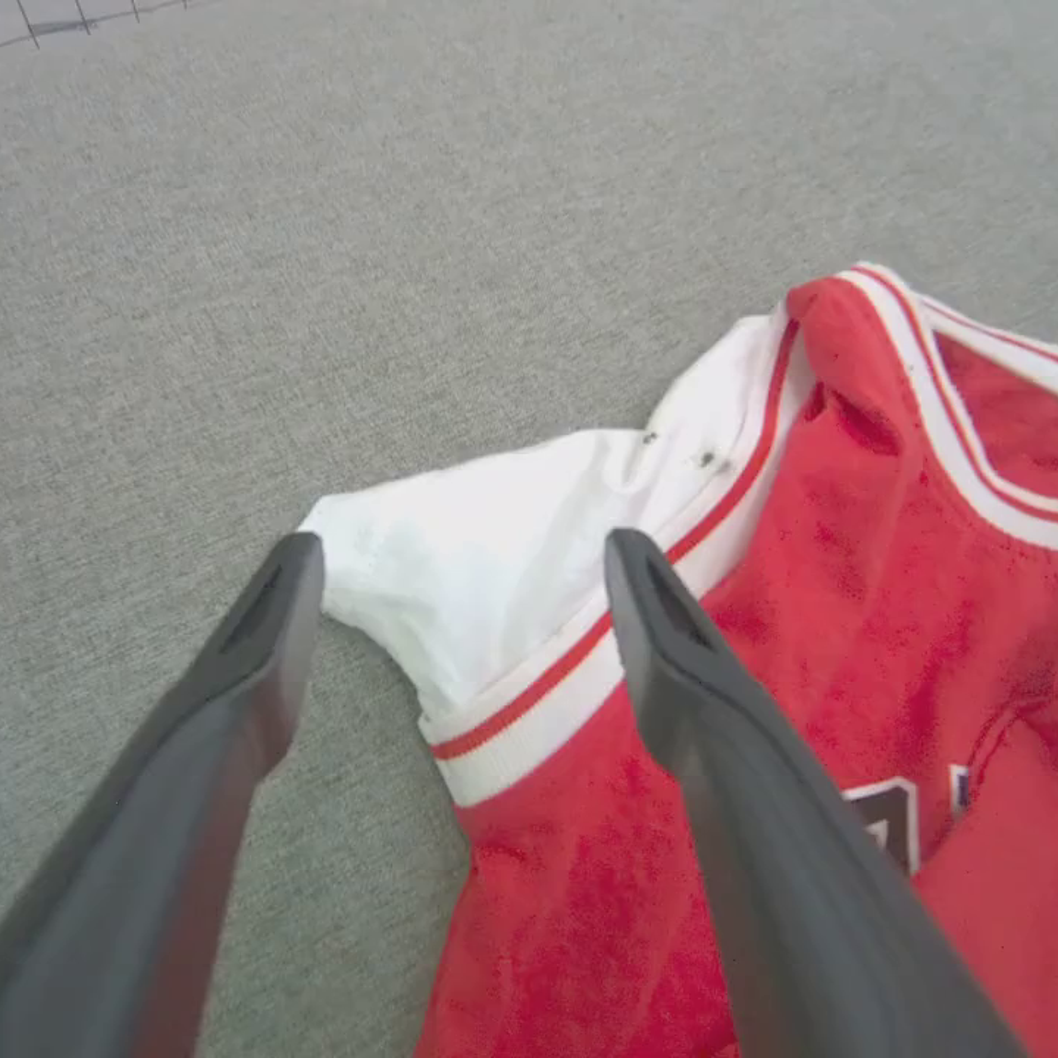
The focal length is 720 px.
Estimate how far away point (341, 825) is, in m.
0.142
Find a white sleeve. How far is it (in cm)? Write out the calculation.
Pixel: (462, 545)
Edge pixels: (346, 623), (730, 460)
Size in the image = sqrt((730 - 346)**2 + (623 - 460)**2) = 417 px
Physical size ~ 9.8 cm
Distance from the camera = focal length * physical size / size in the image = 720 * 9.8 / 417 = 16.9 cm
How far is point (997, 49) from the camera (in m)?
0.277
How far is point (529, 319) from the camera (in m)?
0.195
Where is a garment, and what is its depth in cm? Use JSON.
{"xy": [913, 487], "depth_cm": 16.7}
